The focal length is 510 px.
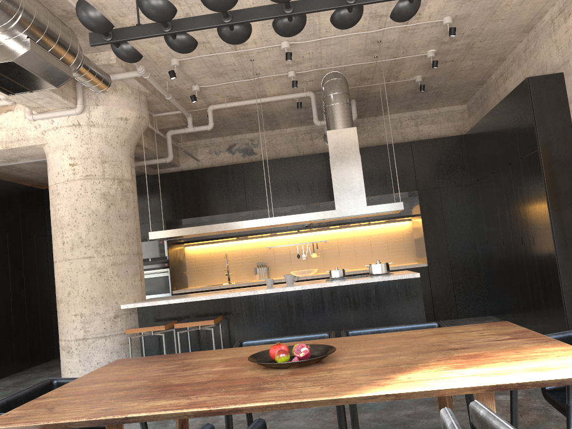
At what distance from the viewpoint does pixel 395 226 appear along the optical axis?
949cm

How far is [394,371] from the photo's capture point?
208 centimetres

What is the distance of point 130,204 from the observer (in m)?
6.47

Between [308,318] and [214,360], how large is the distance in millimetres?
3087

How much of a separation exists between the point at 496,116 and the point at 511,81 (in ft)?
2.51

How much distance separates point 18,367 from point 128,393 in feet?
22.3

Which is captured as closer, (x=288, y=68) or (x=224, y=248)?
(x=288, y=68)

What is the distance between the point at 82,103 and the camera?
19.3ft

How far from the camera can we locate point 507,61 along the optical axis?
24.1 ft

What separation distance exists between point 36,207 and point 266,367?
777 centimetres

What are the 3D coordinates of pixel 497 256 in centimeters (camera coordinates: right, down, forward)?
(315, 62, 757)

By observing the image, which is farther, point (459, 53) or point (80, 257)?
point (459, 53)

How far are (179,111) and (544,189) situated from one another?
4946mm

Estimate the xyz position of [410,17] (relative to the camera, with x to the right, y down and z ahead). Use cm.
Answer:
(67, -106, 273)

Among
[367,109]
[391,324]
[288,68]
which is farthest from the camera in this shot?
[367,109]

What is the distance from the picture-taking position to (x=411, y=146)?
28.1 feet

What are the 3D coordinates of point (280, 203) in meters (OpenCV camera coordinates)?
(-0.09, -0.19, 8.70)

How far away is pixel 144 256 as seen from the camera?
29.0ft

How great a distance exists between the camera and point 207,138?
993 cm

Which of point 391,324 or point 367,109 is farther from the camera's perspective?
point 367,109

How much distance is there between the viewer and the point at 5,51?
399 cm

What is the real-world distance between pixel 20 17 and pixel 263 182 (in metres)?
5.31

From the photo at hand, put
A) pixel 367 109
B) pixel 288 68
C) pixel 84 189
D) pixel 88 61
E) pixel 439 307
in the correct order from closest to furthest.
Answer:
pixel 88 61
pixel 84 189
pixel 288 68
pixel 439 307
pixel 367 109
